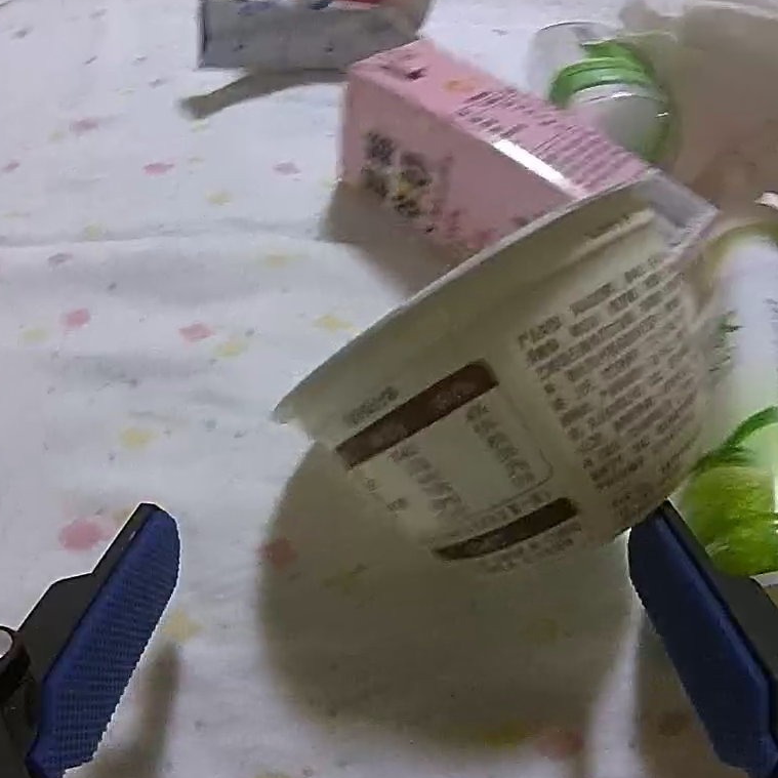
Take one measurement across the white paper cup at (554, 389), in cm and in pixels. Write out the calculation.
Physical span ≈ 6.5 cm
Opposite edges: (381, 507), (691, 297)
Span in pixels = √((691 − 381)² + (507 − 297)²) = 374 px
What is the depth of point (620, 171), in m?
0.171
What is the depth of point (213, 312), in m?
0.187
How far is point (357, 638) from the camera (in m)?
0.134
